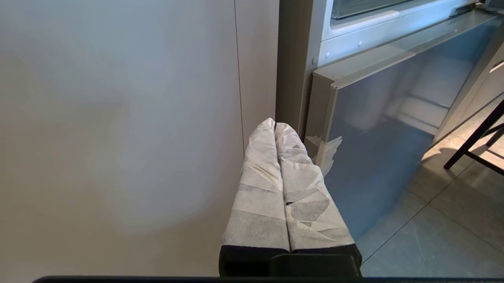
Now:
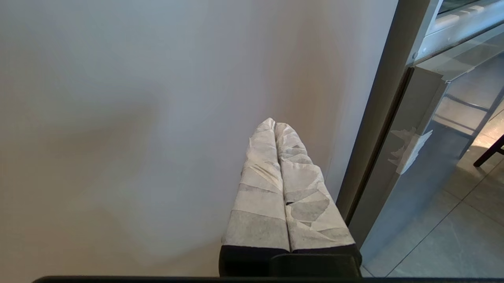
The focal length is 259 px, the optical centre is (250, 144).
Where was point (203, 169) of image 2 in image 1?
[58, 179]
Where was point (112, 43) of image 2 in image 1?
out of view
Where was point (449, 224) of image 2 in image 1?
[412, 227]
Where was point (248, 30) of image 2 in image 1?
[62, 40]
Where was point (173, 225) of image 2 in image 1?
[39, 235]
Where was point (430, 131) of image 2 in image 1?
[339, 137]
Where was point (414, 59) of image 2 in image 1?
[316, 65]
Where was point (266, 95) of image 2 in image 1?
[119, 105]
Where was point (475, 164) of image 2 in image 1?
[445, 166]
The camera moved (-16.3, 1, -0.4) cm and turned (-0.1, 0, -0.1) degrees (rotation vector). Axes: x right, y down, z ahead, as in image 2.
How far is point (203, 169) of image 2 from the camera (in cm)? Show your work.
In image 1: (58, 179)
Lens distortion: small
Without the rotation = (58, 179) rotated by (0.1, 0, 0.1) degrees = (58, 178)
Shift in x = 58 - 203 = -145 px
Pixels from centre = 58 - 250 = -192 px
Depth = (focal length · move right - pixels from centre · move ahead) / shift = (259 · (-16.3) - (-192) · (-0.4)) / (-145) = (-4221.7 - 76.8) / (-145) = -4298.5 / (-145) = 29.6 cm
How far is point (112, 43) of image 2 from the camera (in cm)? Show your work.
In image 1: out of view, so can't triangulate
Depth ≈ 17.3 cm
